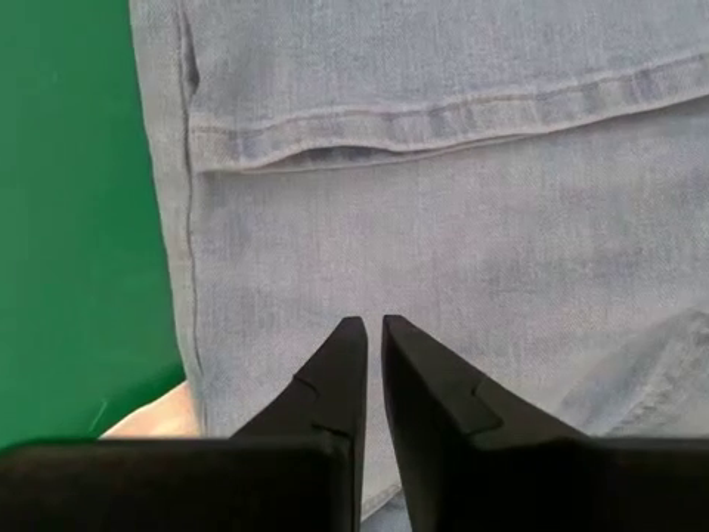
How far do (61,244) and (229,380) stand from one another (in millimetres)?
82

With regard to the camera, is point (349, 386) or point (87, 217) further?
point (87, 217)

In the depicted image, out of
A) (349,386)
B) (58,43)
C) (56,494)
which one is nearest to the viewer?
(56,494)

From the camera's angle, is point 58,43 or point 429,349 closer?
point 429,349

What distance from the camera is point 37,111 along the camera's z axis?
0.523 feet

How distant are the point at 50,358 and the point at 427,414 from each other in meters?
0.17

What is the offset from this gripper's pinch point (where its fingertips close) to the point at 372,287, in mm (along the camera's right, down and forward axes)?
(2, -11, 57)

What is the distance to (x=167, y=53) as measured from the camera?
0.495 ft

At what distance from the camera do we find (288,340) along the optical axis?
0.16 meters

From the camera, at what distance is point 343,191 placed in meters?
0.16

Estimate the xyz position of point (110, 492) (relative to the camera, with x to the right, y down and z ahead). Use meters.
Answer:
(-0.018, 0.016, 0.034)

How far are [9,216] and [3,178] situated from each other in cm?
1.4

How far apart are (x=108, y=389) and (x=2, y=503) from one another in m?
0.17

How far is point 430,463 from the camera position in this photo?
2.91 inches

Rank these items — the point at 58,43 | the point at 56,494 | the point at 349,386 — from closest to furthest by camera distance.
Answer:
the point at 56,494
the point at 349,386
the point at 58,43

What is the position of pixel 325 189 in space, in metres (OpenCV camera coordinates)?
(-0.010, -0.025, 0.161)

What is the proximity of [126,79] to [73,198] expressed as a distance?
47 mm

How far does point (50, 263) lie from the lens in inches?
6.78

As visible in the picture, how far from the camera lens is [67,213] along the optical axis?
170 mm

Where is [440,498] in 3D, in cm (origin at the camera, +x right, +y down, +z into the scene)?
(1.2, 3.4, 7.0)

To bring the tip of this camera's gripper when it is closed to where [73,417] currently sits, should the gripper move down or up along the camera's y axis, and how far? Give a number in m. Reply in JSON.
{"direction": "down", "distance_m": 0.043}

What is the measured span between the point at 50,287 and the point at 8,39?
0.285 feet

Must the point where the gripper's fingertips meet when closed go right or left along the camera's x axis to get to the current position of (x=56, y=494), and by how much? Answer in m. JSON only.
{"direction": "left", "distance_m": 0.025}

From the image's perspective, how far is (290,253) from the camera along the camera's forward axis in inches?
6.33

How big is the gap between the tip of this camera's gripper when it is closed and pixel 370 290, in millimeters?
58

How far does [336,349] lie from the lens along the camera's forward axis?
87 mm

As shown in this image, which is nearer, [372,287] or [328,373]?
[328,373]
